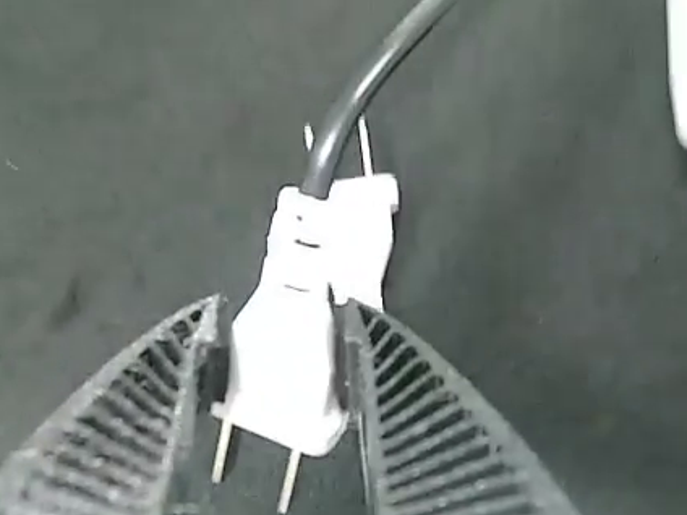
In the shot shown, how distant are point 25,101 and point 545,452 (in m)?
0.156

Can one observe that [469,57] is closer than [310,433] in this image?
No

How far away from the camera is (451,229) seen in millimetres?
174

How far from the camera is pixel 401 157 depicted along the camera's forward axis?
179mm

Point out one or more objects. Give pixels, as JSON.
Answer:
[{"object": "black cord", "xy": [435, 2]}, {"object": "white two-prong plug", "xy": [297, 280]}]

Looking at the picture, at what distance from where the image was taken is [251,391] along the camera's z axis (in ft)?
0.402

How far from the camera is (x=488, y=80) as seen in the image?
18.0 cm

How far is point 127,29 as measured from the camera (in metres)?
0.193

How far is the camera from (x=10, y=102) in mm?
193

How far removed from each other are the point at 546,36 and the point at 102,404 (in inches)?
5.42

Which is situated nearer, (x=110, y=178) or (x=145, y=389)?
(x=145, y=389)

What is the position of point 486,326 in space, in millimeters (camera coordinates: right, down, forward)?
(33, 16, 170)

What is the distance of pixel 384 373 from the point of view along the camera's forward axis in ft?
0.360

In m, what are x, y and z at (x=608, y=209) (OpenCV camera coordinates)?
(0.061, -0.011, 0.172)

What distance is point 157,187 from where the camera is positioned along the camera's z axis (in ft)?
0.604

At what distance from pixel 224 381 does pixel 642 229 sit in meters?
0.104

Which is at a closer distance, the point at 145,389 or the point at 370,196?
the point at 145,389

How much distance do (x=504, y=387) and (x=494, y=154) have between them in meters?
0.054
